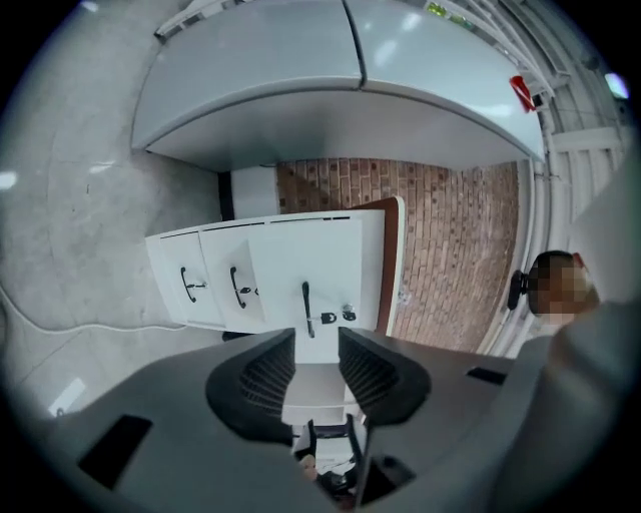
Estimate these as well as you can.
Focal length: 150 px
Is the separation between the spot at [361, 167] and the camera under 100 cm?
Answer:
yes
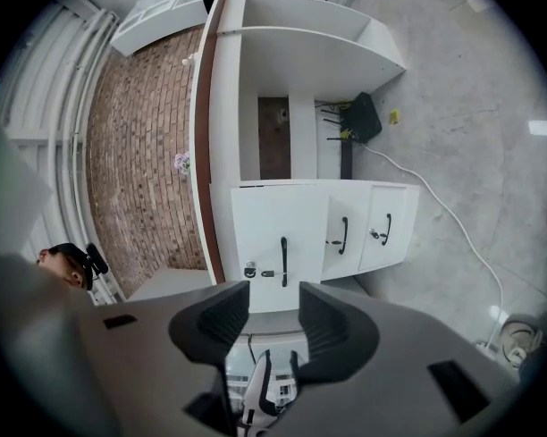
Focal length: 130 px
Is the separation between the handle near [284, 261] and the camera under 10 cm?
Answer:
no
